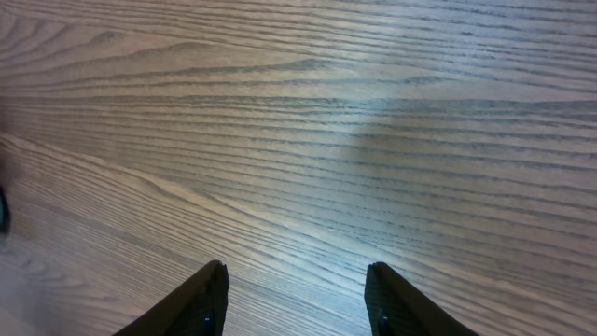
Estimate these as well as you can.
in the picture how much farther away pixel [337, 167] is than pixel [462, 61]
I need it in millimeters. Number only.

41

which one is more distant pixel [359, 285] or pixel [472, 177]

pixel [359, 285]

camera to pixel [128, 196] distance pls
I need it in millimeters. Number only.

294

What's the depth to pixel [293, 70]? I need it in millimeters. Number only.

209

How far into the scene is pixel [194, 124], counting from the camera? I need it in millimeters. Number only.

247

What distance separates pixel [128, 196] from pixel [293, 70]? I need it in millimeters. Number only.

206

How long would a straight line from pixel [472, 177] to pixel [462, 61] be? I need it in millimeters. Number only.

71

